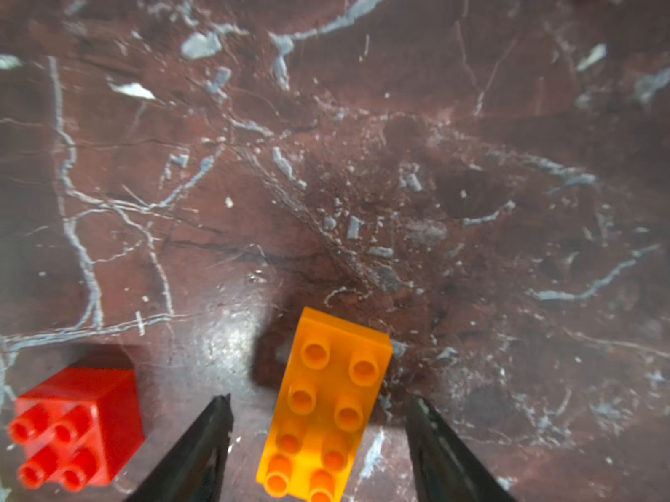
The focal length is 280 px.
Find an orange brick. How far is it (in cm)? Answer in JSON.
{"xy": [341, 353], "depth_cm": 9.3}
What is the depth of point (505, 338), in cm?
9.7
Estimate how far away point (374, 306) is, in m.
0.10
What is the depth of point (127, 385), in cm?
11.2
